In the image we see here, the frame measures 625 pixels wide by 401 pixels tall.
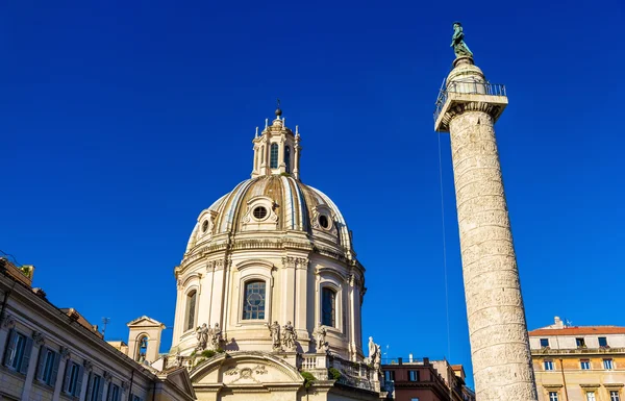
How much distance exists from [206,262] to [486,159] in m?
25.1

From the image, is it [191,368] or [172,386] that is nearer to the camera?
[172,386]

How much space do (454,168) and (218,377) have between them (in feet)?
66.9

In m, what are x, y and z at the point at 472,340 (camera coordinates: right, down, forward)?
(6.17, 5.39, 26.56)

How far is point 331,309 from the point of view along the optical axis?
4766 centimetres

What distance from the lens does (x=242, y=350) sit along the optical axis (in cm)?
4309

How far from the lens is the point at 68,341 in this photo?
24203 mm

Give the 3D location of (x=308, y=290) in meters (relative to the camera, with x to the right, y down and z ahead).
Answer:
(-0.25, 6.06, 46.53)

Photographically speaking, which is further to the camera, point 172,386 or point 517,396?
point 172,386

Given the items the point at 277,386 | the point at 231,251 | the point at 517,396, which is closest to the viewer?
the point at 517,396

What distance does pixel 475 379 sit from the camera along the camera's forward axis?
1022 inches

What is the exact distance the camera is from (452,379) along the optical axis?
7794 centimetres

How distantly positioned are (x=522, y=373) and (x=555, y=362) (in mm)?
33235

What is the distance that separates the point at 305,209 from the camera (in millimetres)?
50094

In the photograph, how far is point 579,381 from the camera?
178 feet

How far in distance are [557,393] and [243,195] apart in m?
29.1

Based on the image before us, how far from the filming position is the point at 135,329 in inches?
1656

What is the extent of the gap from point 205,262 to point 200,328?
575 centimetres

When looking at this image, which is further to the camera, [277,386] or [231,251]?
[231,251]

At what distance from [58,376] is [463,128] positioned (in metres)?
18.8

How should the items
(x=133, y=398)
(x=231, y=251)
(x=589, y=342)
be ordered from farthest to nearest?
(x=589, y=342), (x=231, y=251), (x=133, y=398)

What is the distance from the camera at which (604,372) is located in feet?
178

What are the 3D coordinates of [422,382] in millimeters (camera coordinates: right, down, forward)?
(10016, 16615, 62719)
